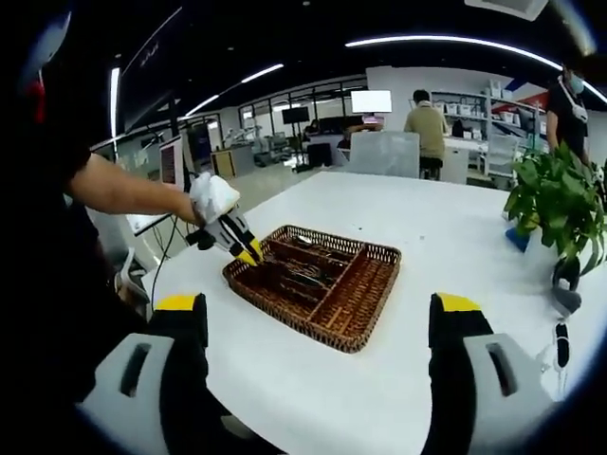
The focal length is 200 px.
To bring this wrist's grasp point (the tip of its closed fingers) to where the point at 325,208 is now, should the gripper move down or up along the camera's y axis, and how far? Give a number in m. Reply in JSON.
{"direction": "up", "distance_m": 0.070}

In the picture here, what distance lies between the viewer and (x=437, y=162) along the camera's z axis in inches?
79.26

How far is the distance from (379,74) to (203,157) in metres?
6.00

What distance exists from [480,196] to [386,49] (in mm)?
4780

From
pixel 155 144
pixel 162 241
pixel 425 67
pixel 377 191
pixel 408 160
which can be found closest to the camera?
pixel 377 191

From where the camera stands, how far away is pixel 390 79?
170.85 inches

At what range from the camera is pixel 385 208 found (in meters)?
0.74

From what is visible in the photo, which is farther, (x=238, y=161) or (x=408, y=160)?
(x=238, y=161)

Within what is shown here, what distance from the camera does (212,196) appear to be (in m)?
0.29

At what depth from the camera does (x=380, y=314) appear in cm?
33.1

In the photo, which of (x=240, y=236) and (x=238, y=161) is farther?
(x=238, y=161)

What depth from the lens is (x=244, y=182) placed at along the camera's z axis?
434.1cm

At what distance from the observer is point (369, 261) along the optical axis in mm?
471

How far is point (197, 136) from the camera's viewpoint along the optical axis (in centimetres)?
547.5

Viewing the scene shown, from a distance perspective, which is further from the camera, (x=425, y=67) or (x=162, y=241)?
(x=425, y=67)

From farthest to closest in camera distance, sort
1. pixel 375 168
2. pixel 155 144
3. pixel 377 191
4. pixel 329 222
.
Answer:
1. pixel 155 144
2. pixel 375 168
3. pixel 377 191
4. pixel 329 222

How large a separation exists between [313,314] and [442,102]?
18.355ft

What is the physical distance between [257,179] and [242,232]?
423.8 centimetres

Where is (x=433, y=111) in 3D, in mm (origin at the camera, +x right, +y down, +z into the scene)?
(1398, -1164, 1815)

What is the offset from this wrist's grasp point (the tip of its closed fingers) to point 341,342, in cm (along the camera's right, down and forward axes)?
(3.3, 14.8, 13.3)

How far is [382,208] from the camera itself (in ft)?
2.43

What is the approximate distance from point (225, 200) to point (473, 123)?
5.68 metres

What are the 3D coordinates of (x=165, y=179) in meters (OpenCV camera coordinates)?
(-0.667, -0.144, 0.720)

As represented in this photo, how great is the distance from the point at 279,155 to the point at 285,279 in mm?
5390

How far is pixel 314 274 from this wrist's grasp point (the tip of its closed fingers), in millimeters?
339

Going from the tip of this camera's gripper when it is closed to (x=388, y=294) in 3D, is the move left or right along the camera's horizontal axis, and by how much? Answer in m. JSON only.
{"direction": "right", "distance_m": 0.133}

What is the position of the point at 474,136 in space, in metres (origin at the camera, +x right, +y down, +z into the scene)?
(4.076, -1.912, 3.589)
